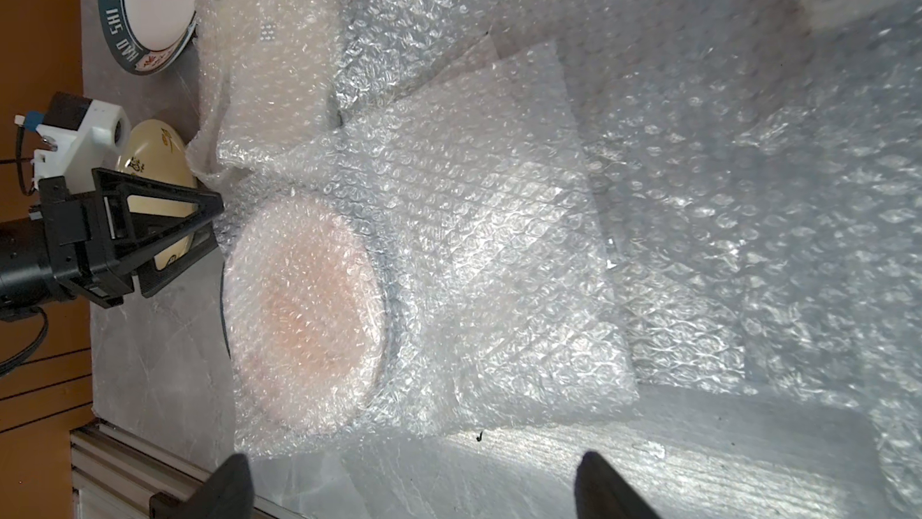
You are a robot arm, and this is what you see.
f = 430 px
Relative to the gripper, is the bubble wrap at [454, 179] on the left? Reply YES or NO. NO
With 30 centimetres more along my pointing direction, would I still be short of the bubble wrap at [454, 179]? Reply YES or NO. NO
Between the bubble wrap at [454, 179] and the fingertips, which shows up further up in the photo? the bubble wrap at [454, 179]
